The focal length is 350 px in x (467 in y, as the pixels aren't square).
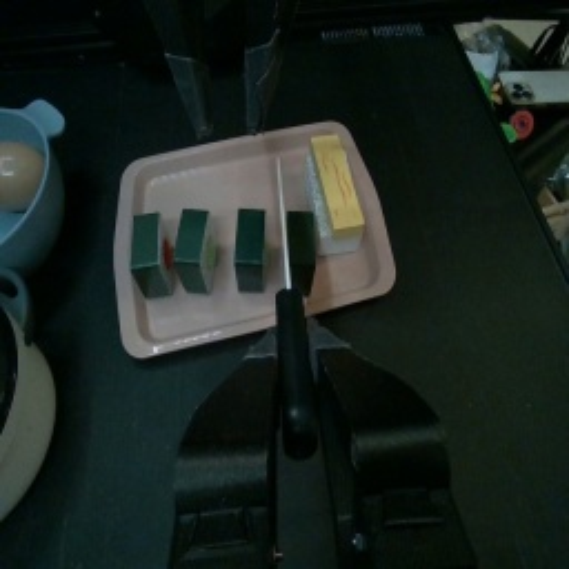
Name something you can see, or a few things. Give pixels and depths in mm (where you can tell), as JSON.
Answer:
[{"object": "pink tray", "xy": [245, 316], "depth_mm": 288}, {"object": "blue bowl", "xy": [43, 221], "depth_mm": 262}, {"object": "cleaver", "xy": [292, 383]}, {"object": "yellow block", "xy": [334, 185], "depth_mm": 310}]

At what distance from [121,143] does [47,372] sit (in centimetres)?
18.6

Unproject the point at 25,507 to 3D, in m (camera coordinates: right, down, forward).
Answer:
(-0.174, 0.111, 0.231)

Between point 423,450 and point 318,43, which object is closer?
point 423,450

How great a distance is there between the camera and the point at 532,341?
0.295 meters

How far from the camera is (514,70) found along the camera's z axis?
1.823ft

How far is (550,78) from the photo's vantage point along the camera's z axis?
498 mm

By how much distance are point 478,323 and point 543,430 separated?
0.075 meters

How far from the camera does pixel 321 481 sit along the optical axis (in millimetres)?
248

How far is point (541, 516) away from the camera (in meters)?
0.247

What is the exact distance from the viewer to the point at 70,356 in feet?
0.881

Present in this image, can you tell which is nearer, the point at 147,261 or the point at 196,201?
the point at 147,261

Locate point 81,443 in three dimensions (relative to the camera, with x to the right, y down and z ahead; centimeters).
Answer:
(-14.6, 8.4, 24.7)

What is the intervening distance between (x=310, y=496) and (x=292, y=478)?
0.60 inches

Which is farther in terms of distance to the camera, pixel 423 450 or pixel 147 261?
pixel 147 261

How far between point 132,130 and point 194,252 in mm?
162

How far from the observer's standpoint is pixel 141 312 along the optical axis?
27.8cm

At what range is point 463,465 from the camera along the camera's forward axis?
0.256 m
